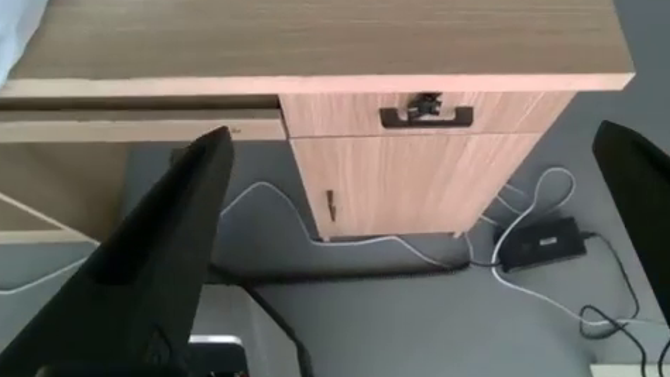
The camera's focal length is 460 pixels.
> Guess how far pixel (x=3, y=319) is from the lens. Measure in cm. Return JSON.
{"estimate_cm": 101.1}
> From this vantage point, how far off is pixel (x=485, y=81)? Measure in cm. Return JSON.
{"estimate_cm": 44.1}
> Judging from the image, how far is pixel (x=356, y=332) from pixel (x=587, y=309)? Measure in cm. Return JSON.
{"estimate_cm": 57.6}
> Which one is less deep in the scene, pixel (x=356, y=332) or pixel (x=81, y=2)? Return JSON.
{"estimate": "pixel (x=81, y=2)"}
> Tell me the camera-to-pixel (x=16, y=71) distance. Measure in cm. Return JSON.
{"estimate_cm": 44.1}
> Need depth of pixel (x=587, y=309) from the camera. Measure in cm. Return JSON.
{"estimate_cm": 109.8}
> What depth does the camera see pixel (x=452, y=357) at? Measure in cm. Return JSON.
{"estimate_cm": 107.7}
